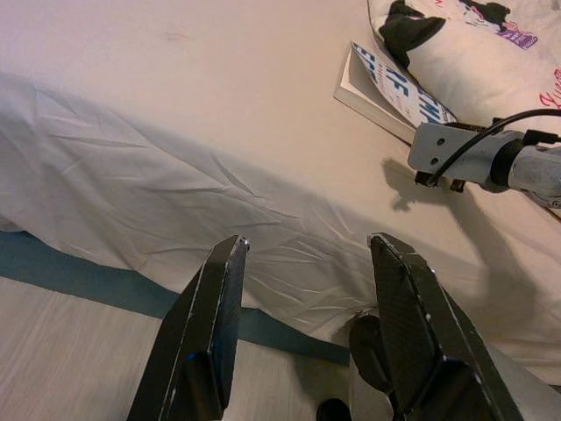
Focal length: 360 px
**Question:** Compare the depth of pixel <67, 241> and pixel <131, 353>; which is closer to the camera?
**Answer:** pixel <67, 241>

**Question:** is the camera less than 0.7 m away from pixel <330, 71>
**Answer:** yes

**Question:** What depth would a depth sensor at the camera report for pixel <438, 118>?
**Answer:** approx. 0.470 m

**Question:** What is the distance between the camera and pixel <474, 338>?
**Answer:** approx. 0.070 m

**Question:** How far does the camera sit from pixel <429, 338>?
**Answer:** approx. 0.071 m

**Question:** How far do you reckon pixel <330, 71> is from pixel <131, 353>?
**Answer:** approx. 0.529 m

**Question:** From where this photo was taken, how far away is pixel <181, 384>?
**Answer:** approx. 0.064 m

